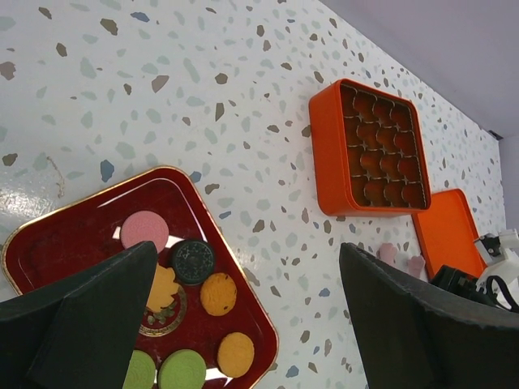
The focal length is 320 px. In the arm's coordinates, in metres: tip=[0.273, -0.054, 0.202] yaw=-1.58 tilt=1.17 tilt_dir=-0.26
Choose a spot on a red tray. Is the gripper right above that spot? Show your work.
Red tray: at (73, 238)
Where the gripper would land: (152, 266)
Offset right in the image ~ -0.070 m
Offset up in the image ~ 0.021 m
Image right, in the arm's axes = (cos(yaw), sin(yaw)) = (cos(-1.58), sin(-1.58)) = (-0.009, -1.000)
Image up, in the arm's axes = (-sin(yaw), cos(yaw)) = (1.000, -0.009)
Move = offset right * image right + offset up * image up = -0.070 * (-0.009, -1.000) + 0.021 * (1.000, -0.009) = (0.022, 0.070) m
Target = tip + move = (0.273, -0.054) + (0.022, 0.070) = (0.295, 0.016) m
Distance to move = sqrt(0.022**2 + 0.070**2) = 0.073 m
Lined up (within 0.02 m)? 0.073 >= 0.02, so no
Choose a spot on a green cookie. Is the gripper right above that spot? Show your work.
Green cookie: at (182, 372)
Where the gripper would land: (152, 266)
Offset right in the image ~ 0.033 m
Offset up in the image ~ -0.097 m
Image right, in the arm's axes = (cos(yaw), sin(yaw)) = (cos(-1.58), sin(-1.58)) = (-0.009, -1.000)
Image up, in the arm's axes = (-sin(yaw), cos(yaw)) = (1.000, -0.009)
Move = offset right * image right + offset up * image up = 0.033 * (-0.009, -1.000) + (-0.097) * (1.000, -0.009) = (-0.097, -0.032) m
Target = tip + move = (0.273, -0.054) + (-0.097, -0.032) = (0.176, -0.086) m
Distance to move = sqrt((-0.097)**2 + (-0.032)**2) = 0.102 m
Lined up (within 0.02 m)? 0.102 >= 0.02, so no
